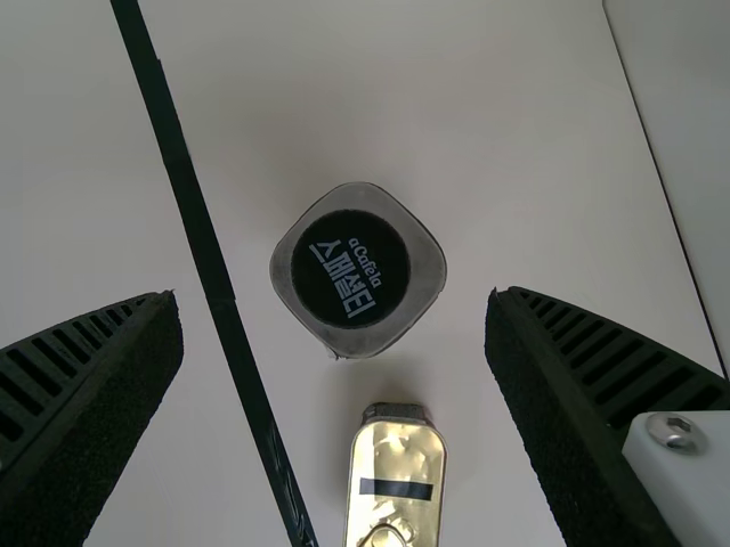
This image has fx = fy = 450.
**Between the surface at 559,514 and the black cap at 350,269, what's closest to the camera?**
The surface at 559,514.

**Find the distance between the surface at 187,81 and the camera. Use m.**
~0.312 metres.

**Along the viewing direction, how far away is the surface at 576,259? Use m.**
~0.305 metres.

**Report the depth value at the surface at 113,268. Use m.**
~0.313 metres.

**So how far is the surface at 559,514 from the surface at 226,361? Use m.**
~0.271 metres.

